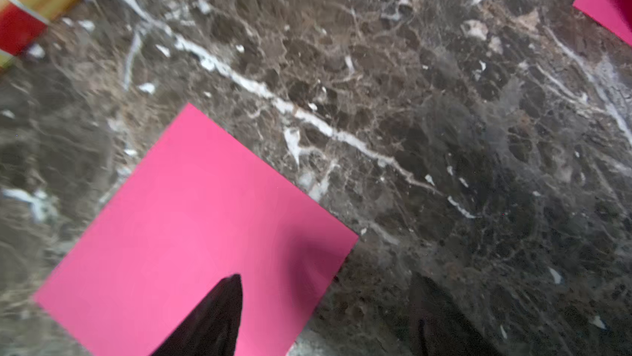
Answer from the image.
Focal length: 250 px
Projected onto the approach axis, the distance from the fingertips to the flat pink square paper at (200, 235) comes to 1.4 in.
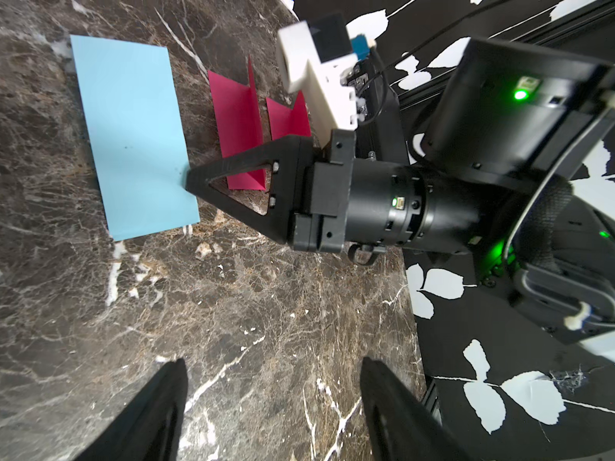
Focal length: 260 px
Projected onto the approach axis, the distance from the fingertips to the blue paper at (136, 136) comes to 4.8 in.
